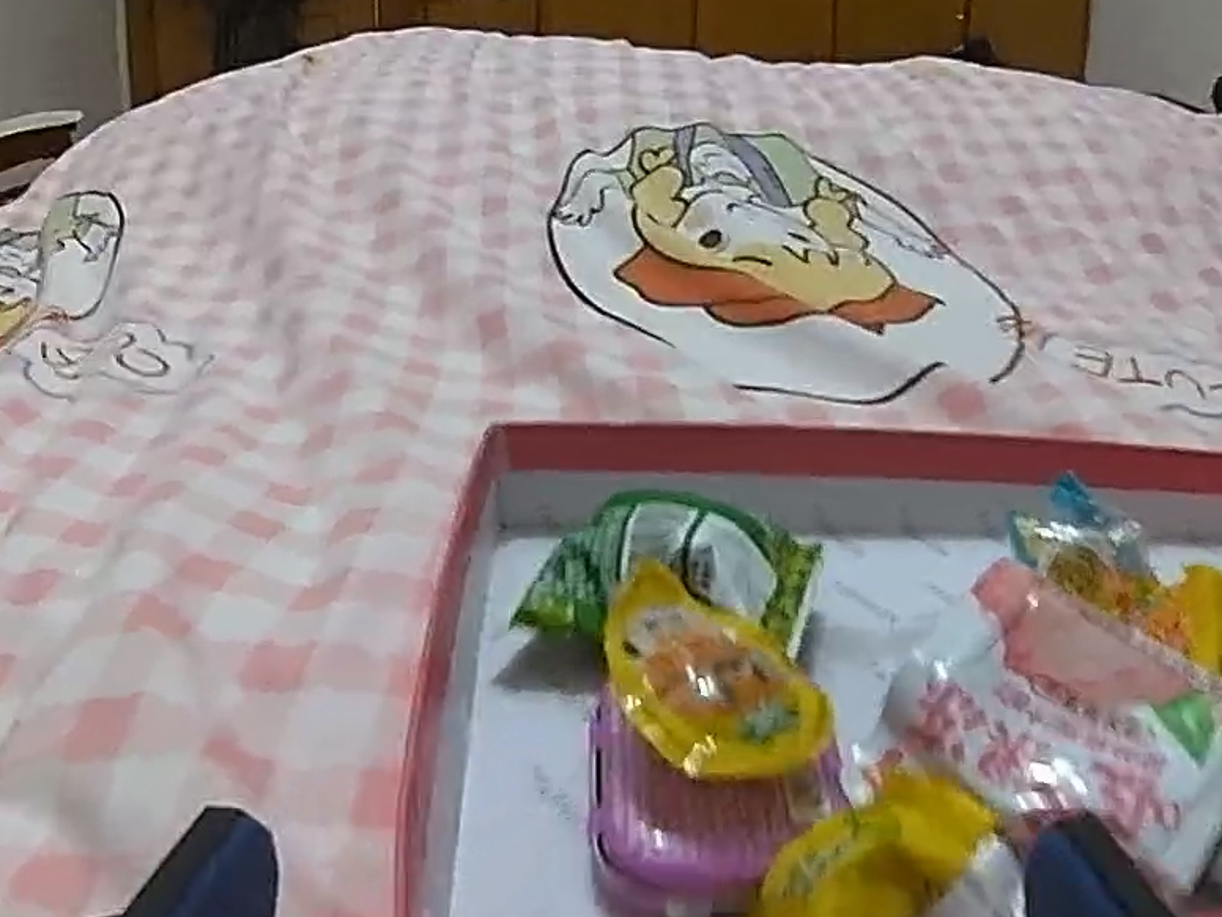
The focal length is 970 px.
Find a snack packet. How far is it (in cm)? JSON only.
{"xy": [706, 684], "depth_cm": 16.9}
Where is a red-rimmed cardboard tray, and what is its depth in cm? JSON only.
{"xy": [496, 876], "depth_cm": 17.4}
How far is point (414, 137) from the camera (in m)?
0.60
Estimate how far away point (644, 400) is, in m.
0.38
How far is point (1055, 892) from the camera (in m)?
0.10
